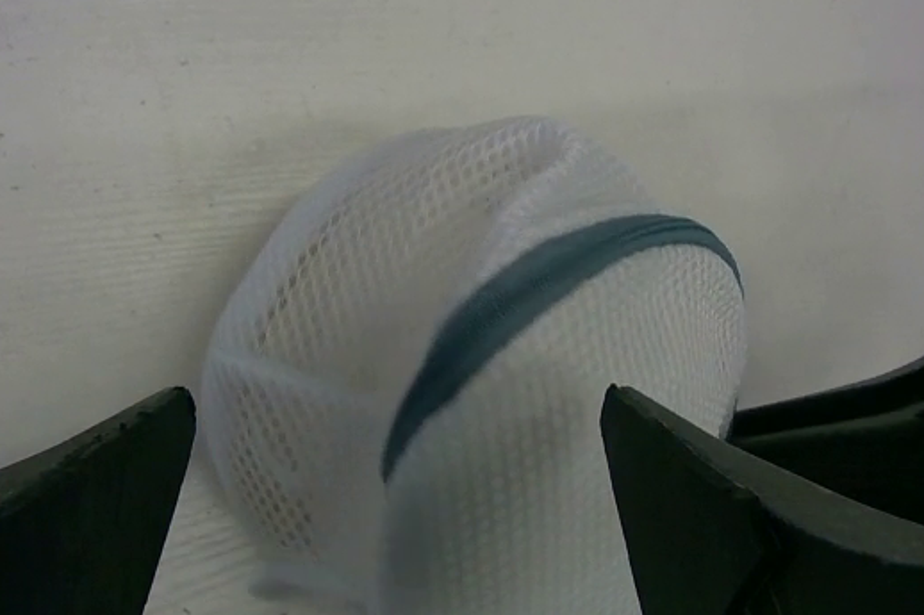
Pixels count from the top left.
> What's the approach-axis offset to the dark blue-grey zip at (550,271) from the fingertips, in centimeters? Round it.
Approximately 3 cm
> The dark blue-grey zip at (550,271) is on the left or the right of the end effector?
Right
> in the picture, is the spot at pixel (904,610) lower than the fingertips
Yes
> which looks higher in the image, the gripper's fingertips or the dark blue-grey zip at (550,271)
The dark blue-grey zip at (550,271)
